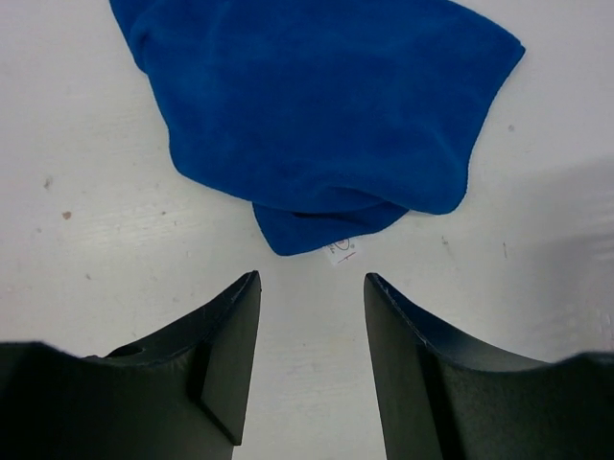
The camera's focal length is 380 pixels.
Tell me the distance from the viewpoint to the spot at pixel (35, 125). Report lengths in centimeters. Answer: Roughly 26.9 cm from the viewpoint.
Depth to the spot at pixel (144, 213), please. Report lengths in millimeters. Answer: It's 270 mm away.
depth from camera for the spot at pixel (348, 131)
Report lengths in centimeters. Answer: It's 23.4 cm away.
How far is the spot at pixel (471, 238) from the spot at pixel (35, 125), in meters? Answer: My estimate is 0.323 m.
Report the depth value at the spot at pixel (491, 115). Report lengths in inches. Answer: The camera is 10.3 in from the spot at pixel (491, 115).
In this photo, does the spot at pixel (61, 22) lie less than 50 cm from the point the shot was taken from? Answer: Yep
